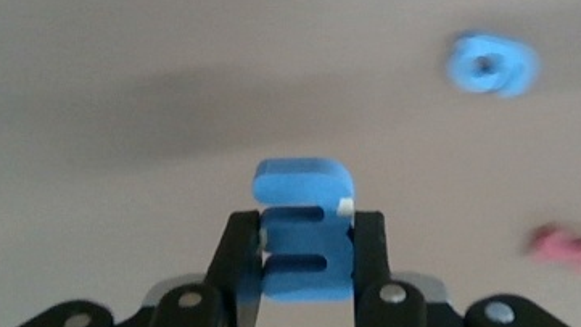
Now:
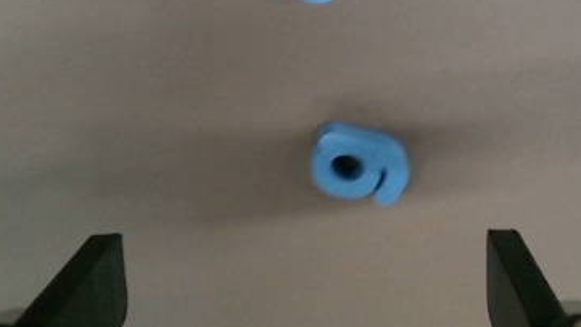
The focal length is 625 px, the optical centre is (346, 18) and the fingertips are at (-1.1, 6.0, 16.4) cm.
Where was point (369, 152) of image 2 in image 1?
[505, 52]
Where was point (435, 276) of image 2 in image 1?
[544, 156]
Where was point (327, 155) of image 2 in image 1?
[469, 57]
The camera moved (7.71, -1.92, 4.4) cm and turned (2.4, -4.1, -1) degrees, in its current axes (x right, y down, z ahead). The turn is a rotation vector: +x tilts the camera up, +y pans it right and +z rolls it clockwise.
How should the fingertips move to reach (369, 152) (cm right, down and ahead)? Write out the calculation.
Match in image 1: (505, 52)
Lens distortion: small
Without the rotation = (505, 52) rotated by (-2.4, 4.1, 1) degrees = (553, 83)
Parallax in x = 553 - 369 = 184 px
Pixels from centre = 553 - 346 = 207 px
Depth = (focal length × move right - pixels from centre × move ahead) / parallax = (625 × 7.71 - 207 × 4.4) / 184 = (4818.75 - 910.8) / 184 = 3907.95 / 184 = 21.2 cm
Right of the camera = (x - centre x) × depth / focal length = (369 - 346) × 21.2 / 625 = 0.8 cm
Down from the camera = (y - centre y) × depth / focal length = (152 - 18) × 21.2 / 625 = 4.5 cm
From the fingertips = (right, down, depth) - fingertips = (0.8, 4.5, 21.2) - (-1.1, 6.0, 16.4) = (1.9, -1.5, 4.8) cm
Is that point where the fingertips would close? no
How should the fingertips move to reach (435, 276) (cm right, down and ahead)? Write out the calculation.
Match in image 1: (544, 156)
Lens distortion: small
Without the rotation = (544, 156) rotated by (-2.4, 4.1, 1) degrees = (594, 192)
Parallax in x = 594 - 435 = 159 px
Pixels from centre = 594 - 346 = 248 px
Depth = (focal length × move right - pixels from centre × move ahead) / parallax = (625 × 7.71 - 248 × 4.4) / 159 = (4818.75 - 1091.2) / 159 = 3727.55 / 159 = 23.4 cm
Right of the camera = (x - centre x) × depth / focal length = (435 - 346) × 23.4 / 625 = 3.3 cm
Down from the camera = (y - centre y) × depth / focal length = (276 - 18) × 23.4 / 625 = 9.7 cm
From the fingertips = (right, down, depth) - fingertips = (3.3, 9.7, 23.4) - (-1.1, 6.0, 16.4) = (4.4, 3.7, 7.0) cm
Is that point where the fingertips would close? no
